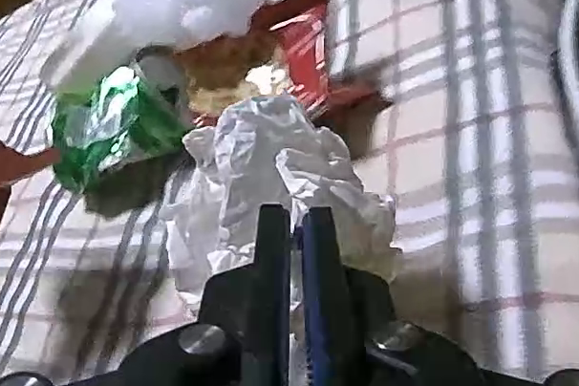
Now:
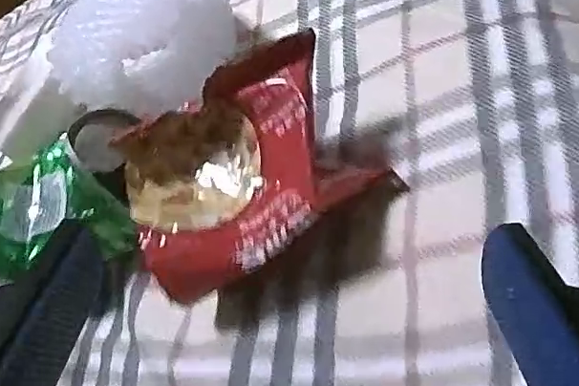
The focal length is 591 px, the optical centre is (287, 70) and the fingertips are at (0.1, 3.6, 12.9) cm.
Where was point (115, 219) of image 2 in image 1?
[169, 124]
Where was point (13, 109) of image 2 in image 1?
[69, 56]
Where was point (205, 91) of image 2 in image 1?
[250, 22]
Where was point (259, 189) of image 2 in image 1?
[286, 90]
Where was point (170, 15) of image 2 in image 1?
out of view
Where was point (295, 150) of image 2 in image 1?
[313, 67]
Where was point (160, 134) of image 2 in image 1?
[214, 53]
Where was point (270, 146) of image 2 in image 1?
[295, 64]
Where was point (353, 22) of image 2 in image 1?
out of view
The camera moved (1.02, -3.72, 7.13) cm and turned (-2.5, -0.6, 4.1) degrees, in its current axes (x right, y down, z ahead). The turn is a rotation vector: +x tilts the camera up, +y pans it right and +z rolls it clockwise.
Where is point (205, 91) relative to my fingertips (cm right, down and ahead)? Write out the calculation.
Same point in image 1: (250, 22)
Lens distortion: small
Without the rotation = (250, 22) rotated by (2.5, 0.6, -4.1) degrees = (252, -1)
Shift in y = -1 − 91 = -92 px
Pixels from centre = -1 − 70 = -71 px
Depth = (focal length × move down − pixels from centre × move ahead) ÷ shift = (591 × (-3.72) − (-71) × 7.13) ÷ (-92) = (-2198.52 − (-506.23)) ÷ (-92) = -1692.29 ÷ (-92) = 18.4 cm
Right of the camera = (x − centre x) × depth ÷ focal length = (205 − 287) × 18.4 ÷ 591 = -2.6 cm
Down from the camera = (y − centre y) × depth ÷ focal length = (91 − 70) × 18.4 ÷ 591 = 0.7 cm
Offset = (right, down, depth) − fingertips = (-2.6, 0.7, 18.4) − (0.1, 3.6, 12.9) = (-2.7, -2.9, 5.5) cm
Between the fingers? no
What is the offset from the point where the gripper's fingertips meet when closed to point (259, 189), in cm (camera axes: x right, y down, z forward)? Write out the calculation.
Same point in image 1: (286, 90)
Lens distortion: small
Without the rotation = (286, 90) rotated by (2.5, 0.6, -4.1) degrees = (293, 64)
Shift in y = 64 − 189 = -125 px
Pixels from centre = 64 − 70 = -6 px
Depth = (focal length × move down − pixels from centre × move ahead) ÷ shift = (591 × (-3.72) − (-6) × 7.13) ÷ (-125) = (-2198.52 − (-42.78)) ÷ (-125) = -2155.74 ÷ (-125) = 17.2 cm
Right of the camera = (x − centre x) × depth ÷ focal length = (259 − 287) × 17.2 ÷ 591 = -0.8 cm
Down from the camera = (y − centre y) × depth ÷ focal length = (189 − 70) × 17.2 ÷ 591 = 3.5 cm
Offset = (right, down, depth) − fingertips = (-0.8, 3.5, 17.2) − (0.1, 3.6, 12.9) = (-0.9, -0.1, 4.3) cm
Between the fingers? no
